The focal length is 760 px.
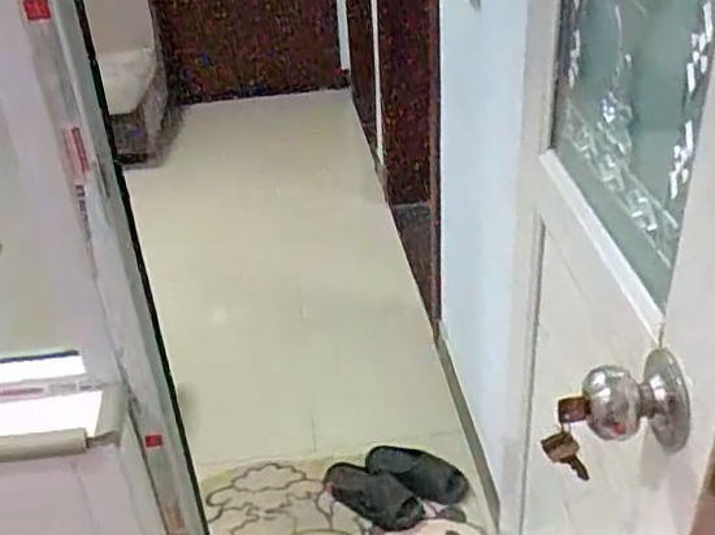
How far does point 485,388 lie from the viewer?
142.8 centimetres

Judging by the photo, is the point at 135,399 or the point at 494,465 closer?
the point at 135,399

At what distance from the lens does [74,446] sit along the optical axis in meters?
1.008

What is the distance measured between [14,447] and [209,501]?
82.9cm

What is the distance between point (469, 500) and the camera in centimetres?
171.0

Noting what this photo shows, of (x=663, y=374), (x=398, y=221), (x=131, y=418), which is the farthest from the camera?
(x=398, y=221)

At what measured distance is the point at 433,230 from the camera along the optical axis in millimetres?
1299

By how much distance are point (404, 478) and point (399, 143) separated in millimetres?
959

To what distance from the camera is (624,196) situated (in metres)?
0.632

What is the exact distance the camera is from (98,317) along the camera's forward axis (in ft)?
3.631

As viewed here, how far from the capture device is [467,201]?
1.220 metres

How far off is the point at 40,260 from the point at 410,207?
0.562 metres

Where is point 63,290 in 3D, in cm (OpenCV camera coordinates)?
(-41.5, 3.2, 107.7)

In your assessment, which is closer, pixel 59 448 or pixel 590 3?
pixel 590 3

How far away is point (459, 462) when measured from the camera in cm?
176.3

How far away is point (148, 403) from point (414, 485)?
792 millimetres

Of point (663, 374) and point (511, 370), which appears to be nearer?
point (663, 374)

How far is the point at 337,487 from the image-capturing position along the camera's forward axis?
1.777 m

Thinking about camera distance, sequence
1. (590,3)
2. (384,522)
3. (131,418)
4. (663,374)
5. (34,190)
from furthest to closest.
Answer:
(384,522)
(131,418)
(34,190)
(590,3)
(663,374)

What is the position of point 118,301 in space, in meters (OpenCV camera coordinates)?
(-0.342, 0.049, 1.096)

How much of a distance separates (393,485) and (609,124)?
1.271 m

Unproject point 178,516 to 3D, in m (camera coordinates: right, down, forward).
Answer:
(-0.294, 0.409, 1.256)

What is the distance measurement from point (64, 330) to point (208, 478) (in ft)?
2.619
